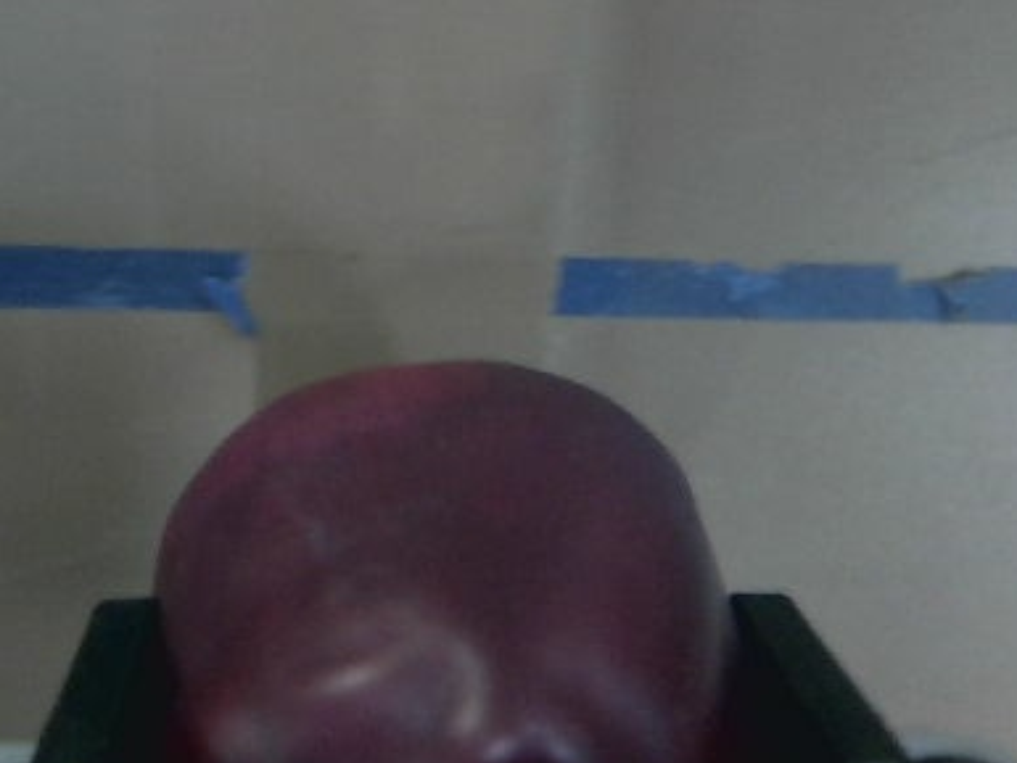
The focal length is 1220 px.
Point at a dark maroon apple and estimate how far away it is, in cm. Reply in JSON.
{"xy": [437, 587], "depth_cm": 14.2}
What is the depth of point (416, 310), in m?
0.189
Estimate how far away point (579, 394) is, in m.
0.172
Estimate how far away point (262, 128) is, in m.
0.181
